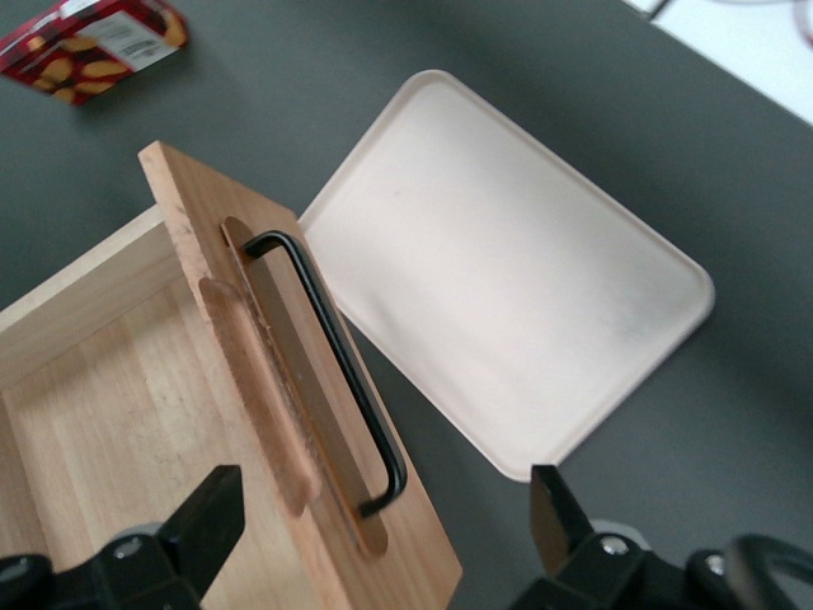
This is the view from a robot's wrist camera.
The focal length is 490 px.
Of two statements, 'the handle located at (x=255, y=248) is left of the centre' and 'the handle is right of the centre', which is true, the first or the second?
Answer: the first
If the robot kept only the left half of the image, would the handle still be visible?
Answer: yes
